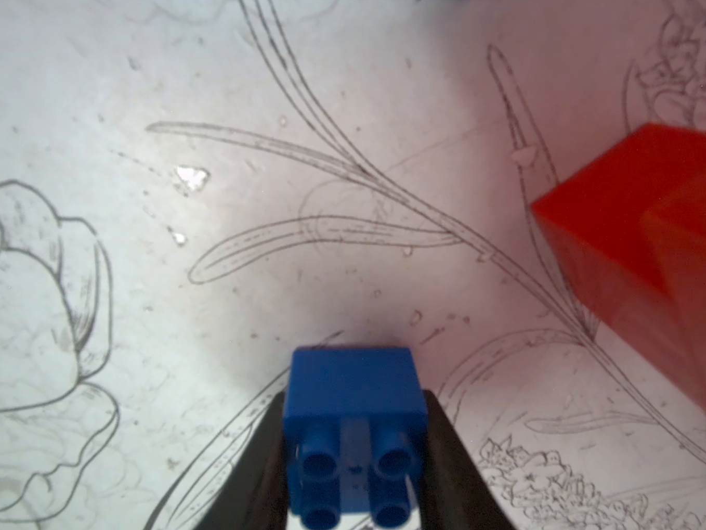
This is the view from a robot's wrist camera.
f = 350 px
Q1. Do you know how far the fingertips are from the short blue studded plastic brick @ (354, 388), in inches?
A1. 0.7 inches

